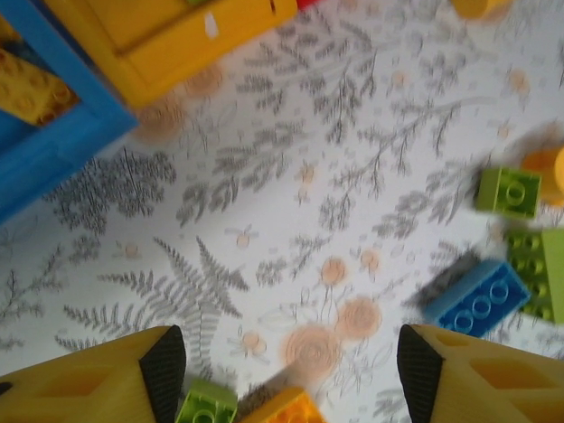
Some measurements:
Is the orange-yellow brick located at (23, 86) or the point at (51, 381) the nearer one? Tell me briefly. The point at (51, 381) is closer.
Based on this photo, what's the distance between the orange brick located at (281, 414) and the point at (265, 199)? Tell me briefly. I'd say 5.5 inches.
Estimate the real-world distance between the lime green brick located at (206, 407) and the blue brick located at (475, 298). Tell me briefly. Looks like 7.4 inches.
I'd like to know how much farther the orange brick located at (281, 414) is than the point at (555, 375) from where the camera is. Tell me briefly. About 6.2 inches.
Find the distance between the orange-yellow brick located at (23, 86) and the point at (329, 349). Tell me briefly. They're about 10.0 inches apart.
The point at (296, 257) to the point at (51, 381), how far? Tell me briefly. Just about 7.3 inches.
what depth is the lime green brick located at (206, 407) at
Tell me briefly. Around 8.5 inches.
